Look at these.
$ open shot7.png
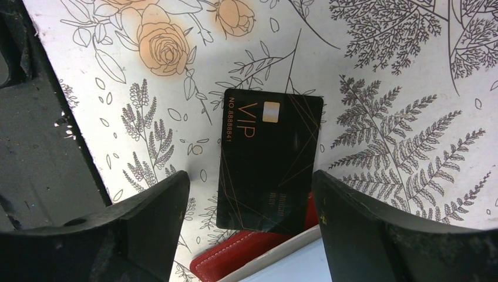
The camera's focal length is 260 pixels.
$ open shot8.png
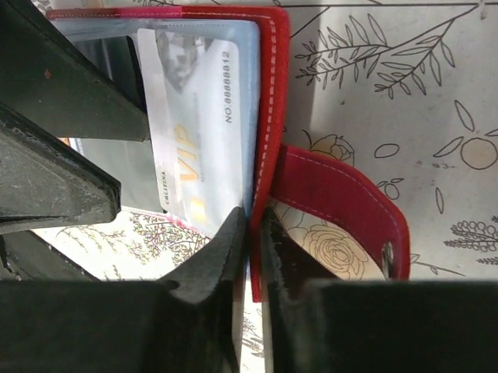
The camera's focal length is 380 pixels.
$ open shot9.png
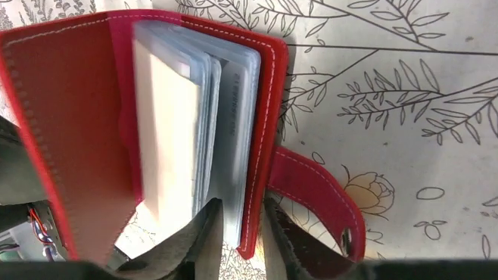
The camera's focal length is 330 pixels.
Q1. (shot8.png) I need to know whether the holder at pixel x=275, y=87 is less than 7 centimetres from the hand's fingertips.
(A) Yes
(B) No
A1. A

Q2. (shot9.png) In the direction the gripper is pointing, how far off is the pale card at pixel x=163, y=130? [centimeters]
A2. 2.3 centimetres

